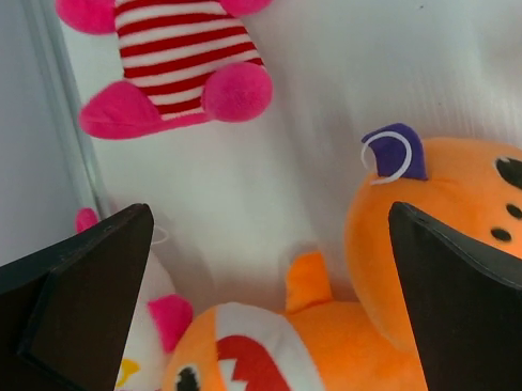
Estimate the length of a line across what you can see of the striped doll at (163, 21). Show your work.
Physical span ≈ 10.6 cm
Opposite edges: (64, 21), (241, 21)
Apparent span = 241 - 64 = 177 px
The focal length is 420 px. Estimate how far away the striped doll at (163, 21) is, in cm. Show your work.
Distance from the camera = focal length · physical span / apparent span = 420 · 10.6 / 177 = 25.2 cm
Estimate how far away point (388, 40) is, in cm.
25.9
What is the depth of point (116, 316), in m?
0.12
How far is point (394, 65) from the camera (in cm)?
26.1
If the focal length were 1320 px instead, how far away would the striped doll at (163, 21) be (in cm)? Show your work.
Distance from the camera = focal length · physical span / apparent span = 1320 · 10.6 / 177 = 79.1 cm
